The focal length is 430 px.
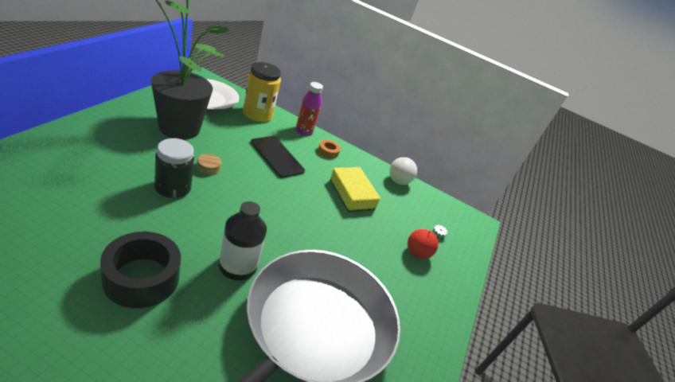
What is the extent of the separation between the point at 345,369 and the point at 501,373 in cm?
148.4

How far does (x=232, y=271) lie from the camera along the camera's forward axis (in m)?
0.699

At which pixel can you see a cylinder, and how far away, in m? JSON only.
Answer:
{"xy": [208, 164], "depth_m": 0.886}

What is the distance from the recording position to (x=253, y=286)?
2.160 feet

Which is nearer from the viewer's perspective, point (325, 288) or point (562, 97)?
point (325, 288)

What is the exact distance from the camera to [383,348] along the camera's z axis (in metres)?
0.664

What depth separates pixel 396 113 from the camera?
4.538 feet

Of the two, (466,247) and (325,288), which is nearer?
(325,288)

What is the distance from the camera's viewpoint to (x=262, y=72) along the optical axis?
40.25 inches

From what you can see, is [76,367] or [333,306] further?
[333,306]

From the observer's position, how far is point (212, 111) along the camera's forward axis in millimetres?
1079

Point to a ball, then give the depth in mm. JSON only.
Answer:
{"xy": [403, 171], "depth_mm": 1019}

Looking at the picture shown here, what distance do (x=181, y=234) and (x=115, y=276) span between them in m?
0.163

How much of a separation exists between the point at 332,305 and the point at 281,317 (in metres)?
0.091

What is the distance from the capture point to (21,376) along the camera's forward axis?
1.706ft

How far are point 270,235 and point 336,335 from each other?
23.1 centimetres

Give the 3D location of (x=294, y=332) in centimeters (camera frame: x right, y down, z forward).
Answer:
(-6.7, 21.7, 66.4)

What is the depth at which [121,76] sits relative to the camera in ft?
3.487

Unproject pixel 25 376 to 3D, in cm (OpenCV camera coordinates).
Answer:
(-37.6, 22.3, 52.1)

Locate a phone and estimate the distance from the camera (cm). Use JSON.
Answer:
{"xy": [278, 157], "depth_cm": 99.4}
